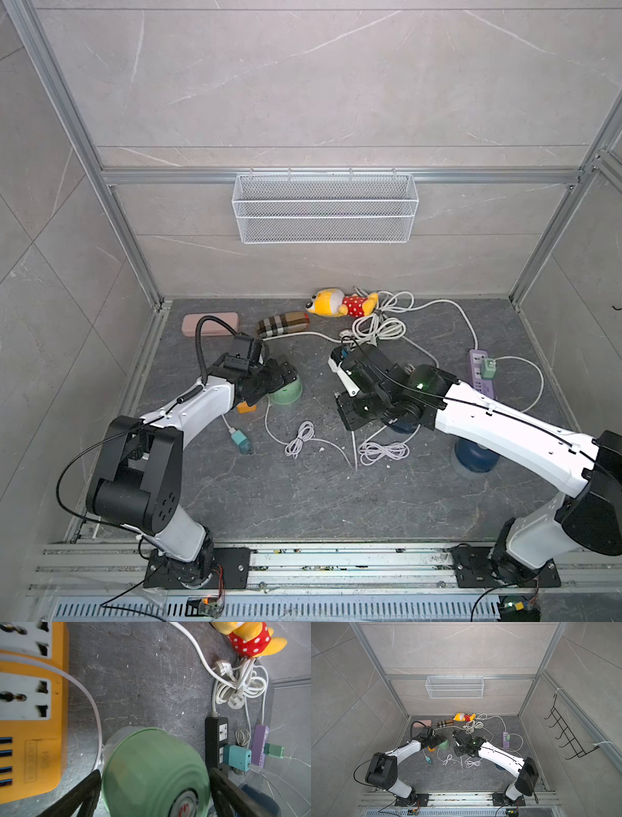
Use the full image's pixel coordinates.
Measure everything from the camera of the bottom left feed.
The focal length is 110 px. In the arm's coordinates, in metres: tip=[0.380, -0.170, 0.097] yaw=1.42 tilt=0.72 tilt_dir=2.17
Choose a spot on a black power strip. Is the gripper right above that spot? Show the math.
Black power strip: pixel (216, 729)
Spot straight below the gripper: (155, 776)
Gap right in the picture: about 0.194 m
Gap up in the picture: about 0.019 m
Picture right, in the arm's axes = (cos(yaw), sin(yaw)) = (cos(1.42), sin(1.42)) = (0.150, 0.989)
Picture up, in the arm's axes = (-sin(yaw), cos(yaw)) = (-0.989, 0.150)
Move = gap right * picture right + gap up * picture up = 0.194 * (0.150, 0.989) + 0.019 * (-0.989, 0.150) = (0.010, 0.195) m
New position = tip + move = (0.380, -0.170) + (0.010, 0.195) = (0.390, 0.025) m
Distance to move = sqrt(0.010^2 + 0.195^2) = 0.195 m
Lined up (within 0.02 m)? 0.195 >= 0.02, so no
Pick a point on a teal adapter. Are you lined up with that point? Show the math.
Teal adapter: pixel (237, 757)
Spot straight below the gripper: (155, 776)
Gap right in the picture: about 0.220 m
Gap up in the picture: about -0.033 m (measured parallel to the ground, though from here the point appears above the landing spot)
Picture right, in the arm's axes = (cos(yaw), sin(yaw)) = (cos(1.42), sin(1.42)) = (0.150, 0.989)
Picture up, in the arm's axes = (-sin(yaw), cos(yaw)) = (-0.989, 0.150)
Move = gap right * picture right + gap up * picture up = 0.220 * (0.150, 0.989) + (-0.033) * (-0.989, 0.150) = (0.066, 0.213) m
New position = tip + move = (0.380, -0.170) + (0.066, 0.213) = (0.446, 0.043) m
Distance to move = sqrt(0.066^2 + 0.213^2) = 0.223 m
Lined up (within 0.02 m)? 0.223 >= 0.02, so no
